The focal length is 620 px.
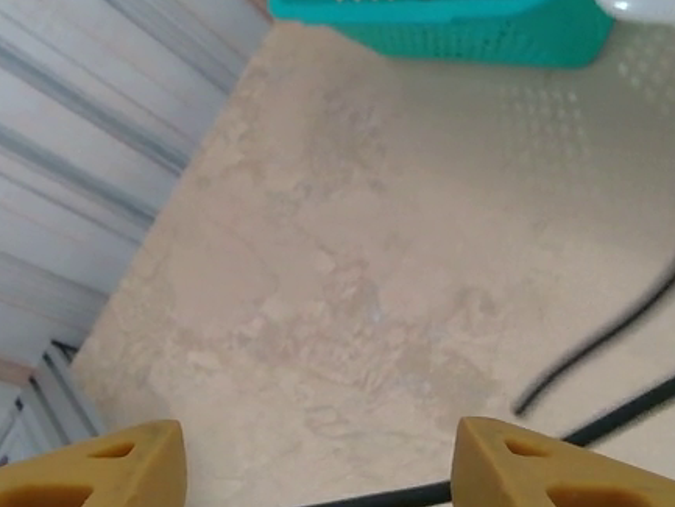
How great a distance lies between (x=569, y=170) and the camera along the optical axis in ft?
1.225

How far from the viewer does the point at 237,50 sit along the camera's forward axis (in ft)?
2.392

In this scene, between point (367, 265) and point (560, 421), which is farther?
point (367, 265)

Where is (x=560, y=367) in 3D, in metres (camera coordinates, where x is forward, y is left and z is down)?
(0.332, -0.118, 0.060)

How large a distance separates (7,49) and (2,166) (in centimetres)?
11.6

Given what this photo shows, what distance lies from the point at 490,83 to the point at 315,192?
6.45 inches

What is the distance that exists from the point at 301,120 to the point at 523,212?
0.830ft

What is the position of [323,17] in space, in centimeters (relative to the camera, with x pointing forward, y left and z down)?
(41.4, 1.0, -16.2)

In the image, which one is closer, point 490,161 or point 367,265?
point 490,161

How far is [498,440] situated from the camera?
84mm

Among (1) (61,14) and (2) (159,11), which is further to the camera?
(2) (159,11)

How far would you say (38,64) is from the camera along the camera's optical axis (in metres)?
0.598

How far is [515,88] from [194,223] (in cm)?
33.5

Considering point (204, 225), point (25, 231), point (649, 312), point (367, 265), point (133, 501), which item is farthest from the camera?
point (25, 231)

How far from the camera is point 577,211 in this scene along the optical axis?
1.179 feet

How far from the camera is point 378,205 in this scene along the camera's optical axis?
1.513 feet

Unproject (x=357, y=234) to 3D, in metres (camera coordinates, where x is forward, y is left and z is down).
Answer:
(0.461, -0.015, -0.014)

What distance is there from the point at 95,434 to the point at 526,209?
1.437 feet

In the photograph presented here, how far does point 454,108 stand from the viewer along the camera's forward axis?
0.451 meters

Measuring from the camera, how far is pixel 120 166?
0.685 m

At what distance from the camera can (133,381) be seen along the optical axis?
1.865 ft

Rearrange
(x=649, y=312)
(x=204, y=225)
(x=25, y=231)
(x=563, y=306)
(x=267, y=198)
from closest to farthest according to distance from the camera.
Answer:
(x=649, y=312) < (x=563, y=306) < (x=267, y=198) < (x=204, y=225) < (x=25, y=231)

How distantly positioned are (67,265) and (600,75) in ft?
1.872
